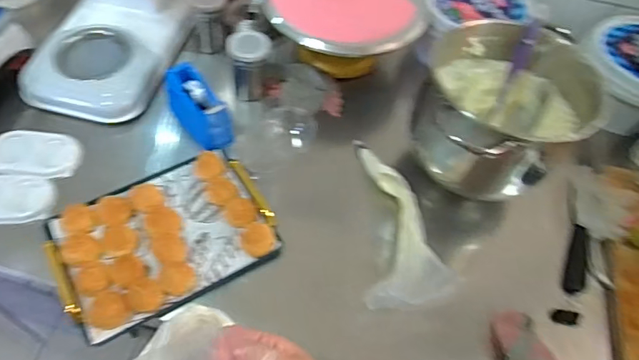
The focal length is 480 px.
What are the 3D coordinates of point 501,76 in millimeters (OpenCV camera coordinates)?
(279, -159, 768)

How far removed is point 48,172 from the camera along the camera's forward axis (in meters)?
0.727

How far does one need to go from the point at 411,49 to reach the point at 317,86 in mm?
253

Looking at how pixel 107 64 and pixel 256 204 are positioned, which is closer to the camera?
pixel 256 204

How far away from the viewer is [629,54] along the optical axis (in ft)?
2.853

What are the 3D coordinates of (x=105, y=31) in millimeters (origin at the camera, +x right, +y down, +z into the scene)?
(-389, -268, 841)

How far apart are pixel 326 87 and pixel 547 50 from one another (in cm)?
36.3

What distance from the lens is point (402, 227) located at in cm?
71.4

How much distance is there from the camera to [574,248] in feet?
2.469

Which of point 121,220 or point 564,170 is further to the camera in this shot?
point 564,170

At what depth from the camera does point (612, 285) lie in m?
0.731

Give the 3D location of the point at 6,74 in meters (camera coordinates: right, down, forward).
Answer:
(-0.547, -0.184, 0.797)

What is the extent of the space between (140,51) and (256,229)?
1.341ft

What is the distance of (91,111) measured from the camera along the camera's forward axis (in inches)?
31.93

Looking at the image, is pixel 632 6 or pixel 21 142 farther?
pixel 632 6

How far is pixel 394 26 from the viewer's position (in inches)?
38.87

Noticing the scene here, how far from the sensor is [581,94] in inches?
26.71

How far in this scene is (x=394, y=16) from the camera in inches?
38.68

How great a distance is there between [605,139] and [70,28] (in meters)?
1.000

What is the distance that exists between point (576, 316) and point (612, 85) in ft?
1.429

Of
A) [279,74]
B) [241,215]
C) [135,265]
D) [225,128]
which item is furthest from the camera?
[279,74]

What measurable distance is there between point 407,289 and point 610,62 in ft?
1.911

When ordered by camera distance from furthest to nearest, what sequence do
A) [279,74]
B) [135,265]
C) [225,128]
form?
1. [279,74]
2. [225,128]
3. [135,265]
